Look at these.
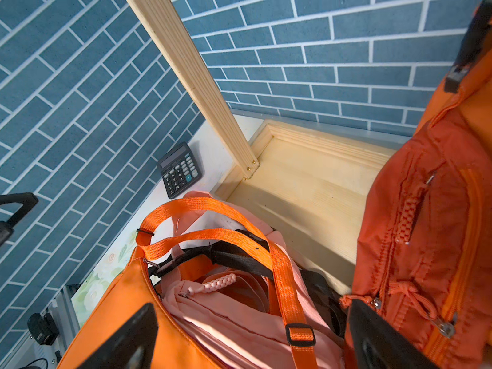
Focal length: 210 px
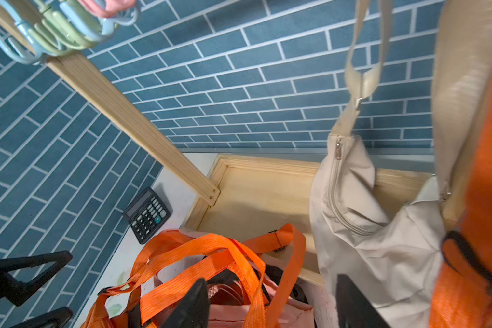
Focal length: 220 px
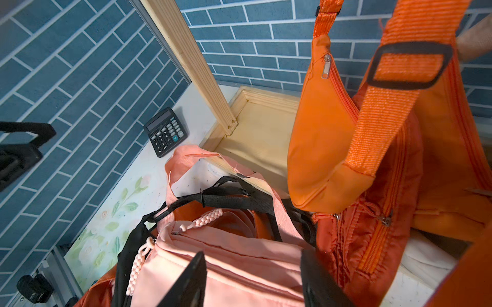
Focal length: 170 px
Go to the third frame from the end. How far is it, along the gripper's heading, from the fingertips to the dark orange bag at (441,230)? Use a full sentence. Along the gripper's pointing direction, the dark orange bag at (441,230) lies ahead of the fingertips by 122 mm.
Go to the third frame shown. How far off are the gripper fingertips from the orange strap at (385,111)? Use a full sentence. Measured at the fingertips, my distance to the orange strap at (385,111) is 116 mm.
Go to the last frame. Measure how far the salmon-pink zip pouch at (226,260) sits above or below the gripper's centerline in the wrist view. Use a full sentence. To bring the jaws onto the salmon-pink zip pouch at (226,260) vertically in the wrist view, the gripper should travel 123 mm down.
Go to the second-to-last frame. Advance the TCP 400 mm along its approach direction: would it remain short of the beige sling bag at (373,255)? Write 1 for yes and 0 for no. 0
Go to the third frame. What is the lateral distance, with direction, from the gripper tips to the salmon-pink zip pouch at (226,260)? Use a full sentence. The TCP must translate sideways to align with the salmon-pink zip pouch at (226,260), by 30 mm to the left.
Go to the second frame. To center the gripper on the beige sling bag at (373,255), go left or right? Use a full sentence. With respect to the fingers, the beige sling bag at (373,255) is located on the right.
